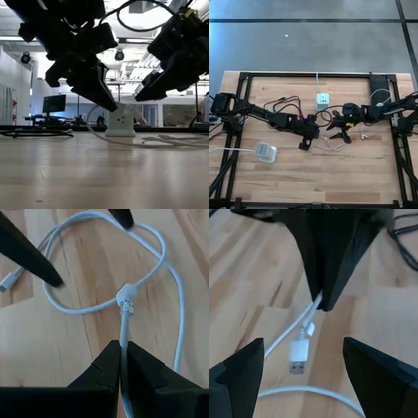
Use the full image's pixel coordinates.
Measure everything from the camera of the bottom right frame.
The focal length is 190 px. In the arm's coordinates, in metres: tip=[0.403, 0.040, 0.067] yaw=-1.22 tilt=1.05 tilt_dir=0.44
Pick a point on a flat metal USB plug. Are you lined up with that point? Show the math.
Flat metal USB plug: at (298, 365)
Where the gripper would land if lowered vertically: (313, 389)
Gap right in the picture ≈ -0.009 m
Gap up in the picture ≈ 0.007 m
Picture right, in the arm's axes = (cos(yaw), sin(yaw)) = (cos(-1.22), sin(-1.22)) = (0.344, -0.939)
Picture up, in the arm's axes = (-sin(yaw), cos(yaw)) = (0.939, 0.344)
Move = gap right * picture right + gap up * picture up = -0.009 * (0.344, -0.939) + 0.007 * (0.939, 0.344) = (0.003, 0.011) m
New position = tip + move = (0.403, 0.040) + (0.003, 0.011) = (0.406, 0.051) m
Length of the move = sqrt(0.003^2 + 0.011^2) = 0.011 m
Lined up (within 0.02 m)? 0.011 < 0.02, so yes
